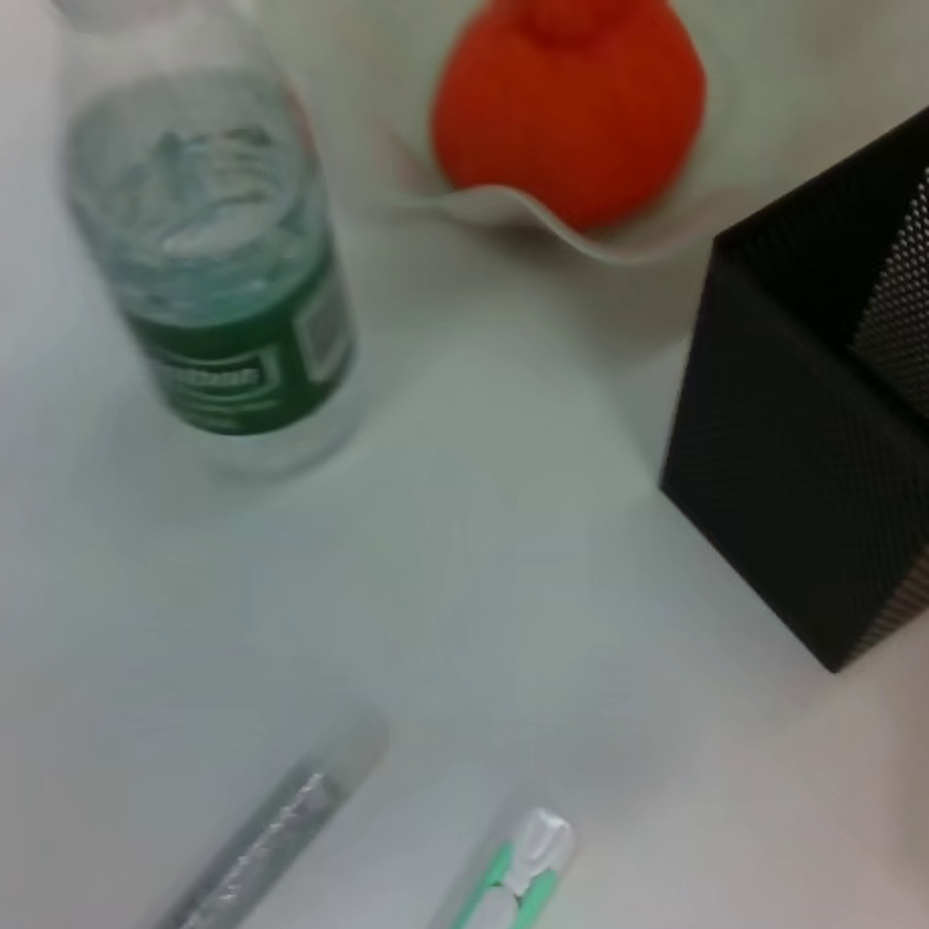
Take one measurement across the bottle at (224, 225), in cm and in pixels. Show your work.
Actual size ≈ 5.8 cm
Edges: (87, 255), (328, 203)
Size in the image = √((328 − 87)² + (255 − 203)²) = 247 px
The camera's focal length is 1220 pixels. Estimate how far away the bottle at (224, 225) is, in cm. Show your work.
Distance = focal length × actual size ÷ size in the image = 1220 × 5.8 ÷ 247 = 28.6 cm
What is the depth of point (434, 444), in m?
0.36
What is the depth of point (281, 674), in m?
0.33
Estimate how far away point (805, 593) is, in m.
0.31
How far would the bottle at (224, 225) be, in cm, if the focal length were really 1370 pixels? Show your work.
Distance = focal length × actual size ÷ size in the image = 1370 × 5.8 ÷ 247 = 32.2 cm
